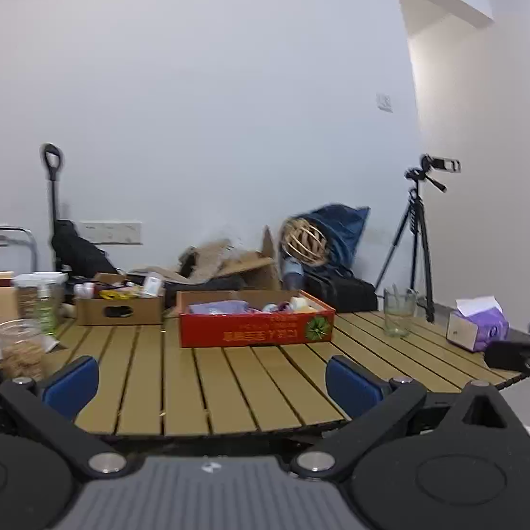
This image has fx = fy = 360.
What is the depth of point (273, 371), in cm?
59.5
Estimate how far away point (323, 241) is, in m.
1.346
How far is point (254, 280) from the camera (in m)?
1.115
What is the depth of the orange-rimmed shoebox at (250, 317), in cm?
74.3
